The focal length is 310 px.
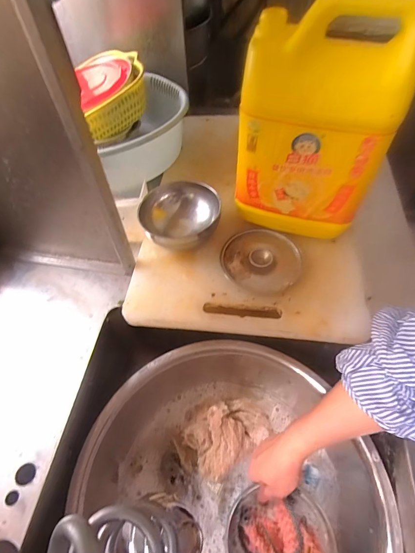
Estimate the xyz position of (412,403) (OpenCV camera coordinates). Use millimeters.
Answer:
(195, 121, 305)

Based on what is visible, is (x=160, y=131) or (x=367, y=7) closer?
(x=367, y=7)

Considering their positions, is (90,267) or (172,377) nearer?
(90,267)

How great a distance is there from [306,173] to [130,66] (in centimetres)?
41.9

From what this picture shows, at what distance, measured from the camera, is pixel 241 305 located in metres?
0.449

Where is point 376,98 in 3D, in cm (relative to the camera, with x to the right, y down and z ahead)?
(16.9, -17.9, 31.2)

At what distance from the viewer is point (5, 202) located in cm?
44.9

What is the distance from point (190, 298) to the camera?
1.489ft

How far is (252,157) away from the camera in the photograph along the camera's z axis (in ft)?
1.365

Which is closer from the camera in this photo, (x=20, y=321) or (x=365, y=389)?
(x=365, y=389)

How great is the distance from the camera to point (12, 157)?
37.1 cm

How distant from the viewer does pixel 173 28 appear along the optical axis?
2.079ft

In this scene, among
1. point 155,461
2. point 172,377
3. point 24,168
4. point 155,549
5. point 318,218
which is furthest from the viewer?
point 172,377

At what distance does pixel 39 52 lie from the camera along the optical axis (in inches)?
9.90

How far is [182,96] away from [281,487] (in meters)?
0.658

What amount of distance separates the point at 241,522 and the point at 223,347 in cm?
23.0

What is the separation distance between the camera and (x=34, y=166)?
377 millimetres

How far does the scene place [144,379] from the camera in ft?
1.566

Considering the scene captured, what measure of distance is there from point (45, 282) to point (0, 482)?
0.892ft

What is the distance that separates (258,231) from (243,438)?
1.080 ft

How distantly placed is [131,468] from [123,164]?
0.495 m

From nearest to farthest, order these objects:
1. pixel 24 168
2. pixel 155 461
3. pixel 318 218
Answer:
pixel 24 168 < pixel 318 218 < pixel 155 461

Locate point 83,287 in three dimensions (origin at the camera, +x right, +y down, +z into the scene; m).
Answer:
(-0.200, 0.017, 0.504)
